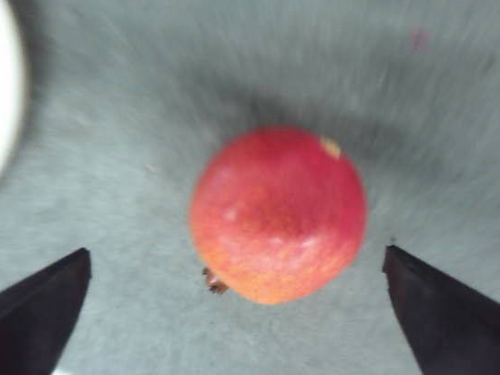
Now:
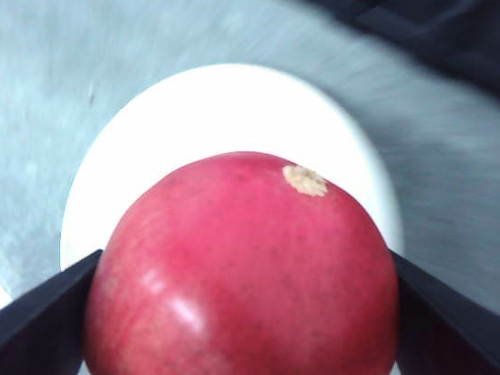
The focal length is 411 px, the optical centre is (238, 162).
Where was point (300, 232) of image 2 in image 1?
moved
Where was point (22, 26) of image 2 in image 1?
out of view
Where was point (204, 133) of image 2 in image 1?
out of view
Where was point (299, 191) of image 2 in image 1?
moved
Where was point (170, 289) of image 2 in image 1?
moved
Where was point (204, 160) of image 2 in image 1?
moved
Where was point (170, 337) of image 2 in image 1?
moved
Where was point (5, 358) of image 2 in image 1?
on the gripper
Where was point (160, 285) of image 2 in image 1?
moved
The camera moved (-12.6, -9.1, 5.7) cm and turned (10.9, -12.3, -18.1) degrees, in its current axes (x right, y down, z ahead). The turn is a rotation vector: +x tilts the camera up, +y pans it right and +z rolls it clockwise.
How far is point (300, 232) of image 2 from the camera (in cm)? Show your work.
Same point in image 1: it moved, so can't triangulate
Depth ≈ 8.3 cm
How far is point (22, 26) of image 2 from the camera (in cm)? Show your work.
Same point in image 1: out of view, so can't triangulate
Depth ≈ 36.7 cm
